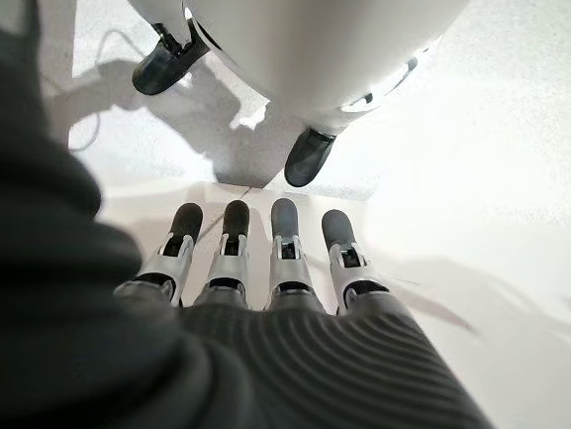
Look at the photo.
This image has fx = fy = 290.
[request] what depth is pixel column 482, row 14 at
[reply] Close to 55.1 cm.
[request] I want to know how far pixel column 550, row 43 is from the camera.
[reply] It's roughly 55.4 cm from the lens.
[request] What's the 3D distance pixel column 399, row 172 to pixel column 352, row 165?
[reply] Just about 9.0 cm.
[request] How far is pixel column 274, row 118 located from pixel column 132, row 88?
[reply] 29.6 cm or so.
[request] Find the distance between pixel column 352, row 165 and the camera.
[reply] 61.1 cm from the camera.
